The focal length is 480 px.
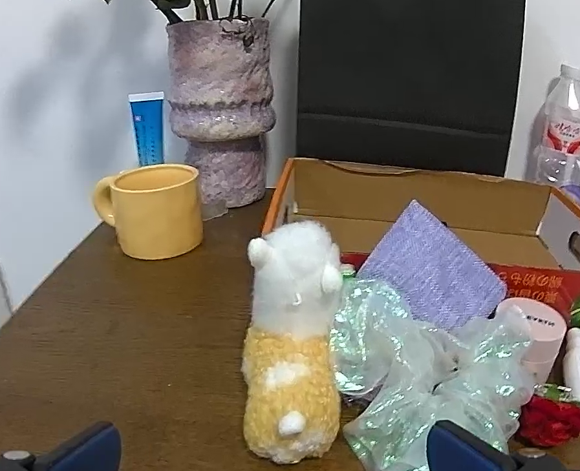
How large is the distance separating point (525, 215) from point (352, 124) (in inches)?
9.59

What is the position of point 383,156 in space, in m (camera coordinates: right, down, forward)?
(0.110, -0.095, 0.558)

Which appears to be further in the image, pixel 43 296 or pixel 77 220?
pixel 77 220

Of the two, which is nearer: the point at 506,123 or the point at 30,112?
the point at 506,123

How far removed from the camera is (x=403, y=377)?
0.251 m

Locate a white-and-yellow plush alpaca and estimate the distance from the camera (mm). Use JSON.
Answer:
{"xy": [291, 356], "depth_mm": 265}

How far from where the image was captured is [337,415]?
253 mm

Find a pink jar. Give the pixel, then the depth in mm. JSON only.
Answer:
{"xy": [537, 336], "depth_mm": 296}

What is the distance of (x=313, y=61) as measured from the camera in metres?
0.527

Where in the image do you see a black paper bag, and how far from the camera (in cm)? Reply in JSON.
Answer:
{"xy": [410, 65], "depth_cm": 51.4}

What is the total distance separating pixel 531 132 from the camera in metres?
0.638

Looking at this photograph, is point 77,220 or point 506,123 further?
point 77,220

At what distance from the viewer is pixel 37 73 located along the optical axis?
67.8 centimetres

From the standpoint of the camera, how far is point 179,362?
345mm

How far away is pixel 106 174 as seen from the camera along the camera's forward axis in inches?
29.20

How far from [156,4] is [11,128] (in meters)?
0.403

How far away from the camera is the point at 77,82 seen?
0.682 metres

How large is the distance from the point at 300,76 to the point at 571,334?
1.278 feet

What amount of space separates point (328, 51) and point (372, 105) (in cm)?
8.0

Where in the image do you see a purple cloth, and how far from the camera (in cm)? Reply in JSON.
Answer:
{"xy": [433, 275], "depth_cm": 32.6}

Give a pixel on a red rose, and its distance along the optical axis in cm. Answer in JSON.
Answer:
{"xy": [556, 420], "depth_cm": 24.9}

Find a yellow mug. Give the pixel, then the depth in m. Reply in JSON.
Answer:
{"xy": [155, 210], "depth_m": 0.471}

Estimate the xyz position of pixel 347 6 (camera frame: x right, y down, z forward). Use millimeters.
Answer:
(65, -260, 498)
